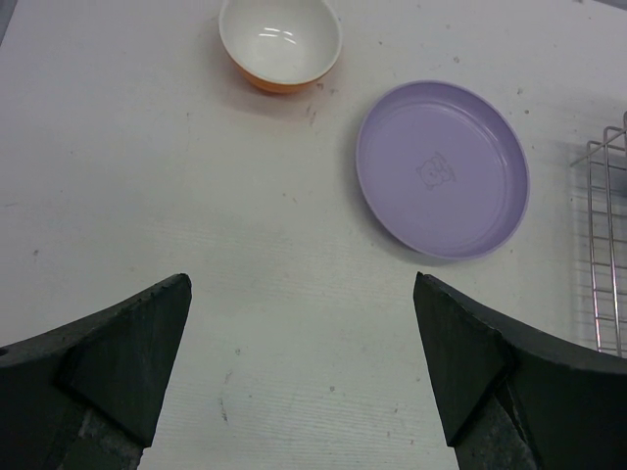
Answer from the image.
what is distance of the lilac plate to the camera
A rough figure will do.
418 mm
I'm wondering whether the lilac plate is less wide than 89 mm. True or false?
false
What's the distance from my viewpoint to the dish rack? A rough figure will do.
472 mm
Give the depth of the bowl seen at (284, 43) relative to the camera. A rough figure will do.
403 mm
